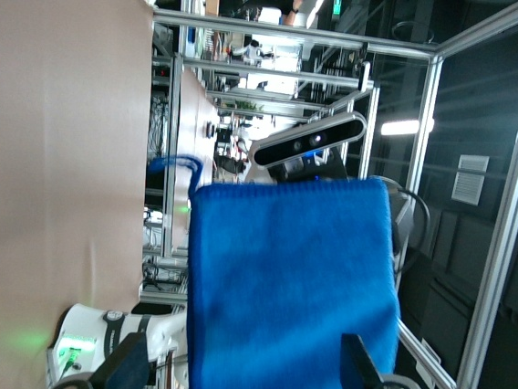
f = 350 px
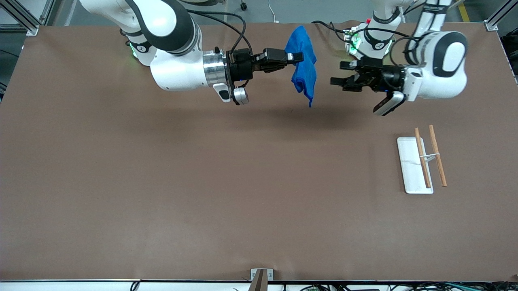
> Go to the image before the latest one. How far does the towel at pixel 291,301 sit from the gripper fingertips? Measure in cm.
4.2
